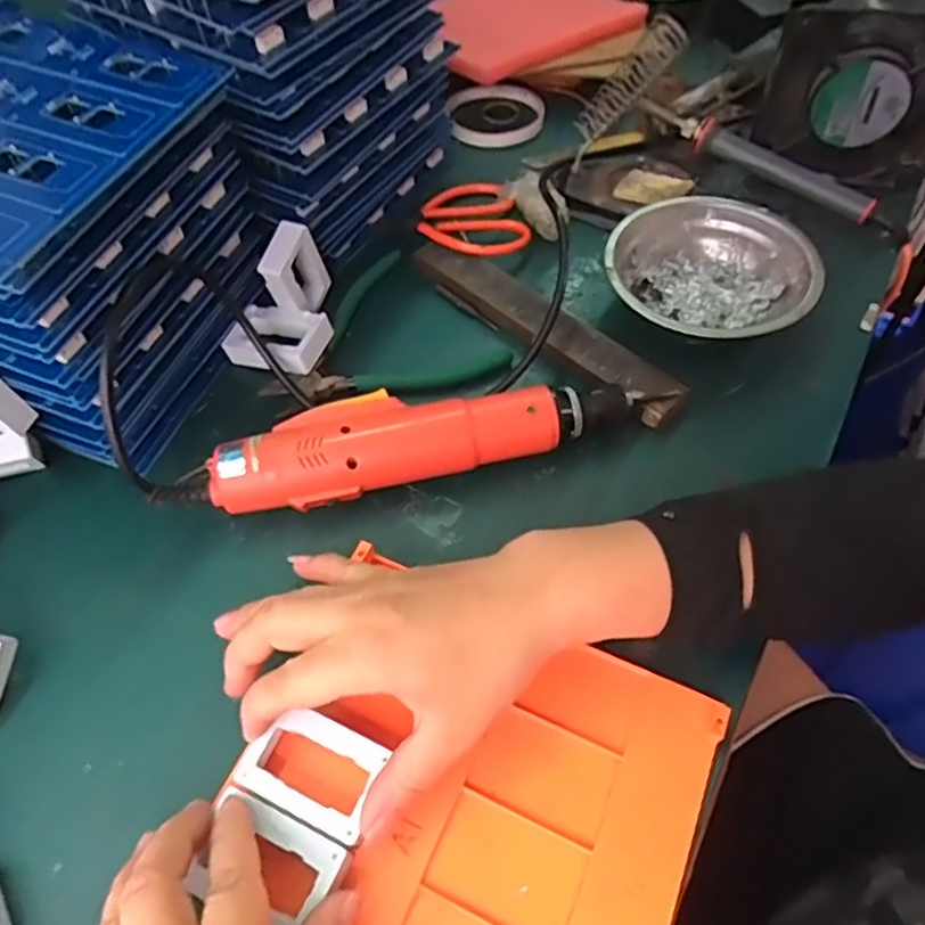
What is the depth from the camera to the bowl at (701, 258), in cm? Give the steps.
Opposite edges: (602, 258), (825, 283)
True size across the view ≈ 14.2 cm
Apparent size = √((825 − 602)² + (283 − 258)²) = 224 px
Focal length ≈ 700 px
Depth = focal length × true size / apparent size = 700 × 14.2 / 224 = 44.4 cm
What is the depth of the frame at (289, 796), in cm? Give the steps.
Opposite edges: (235, 767), (359, 838)
True size across the view ≈ 6.1 cm
Apparent size = √((359 − 235)² + (838 − 767)²) = 143 px
Depth = focal length × true size / apparent size = 700 × 6.1 / 143 = 29.9 cm
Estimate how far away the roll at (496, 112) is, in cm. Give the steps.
Opposite edges: (451, 121), (545, 111)
True size across the view ≈ 8.0 cm
Apparent size = √((545 − 451)² + (121 − 111)²) = 95 px
Depth = focal length × true size / apparent size = 700 × 8.0 / 95 = 58.9 cm
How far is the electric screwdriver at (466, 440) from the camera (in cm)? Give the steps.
Opposite edges: (212, 504), (679, 393)
True size across the view ≈ 26.9 cm
Apparent size = √((679 − 212)² + (504 − 393)²) = 480 px
Depth = focal length × true size / apparent size = 700 × 26.9 / 480 = 39.2 cm
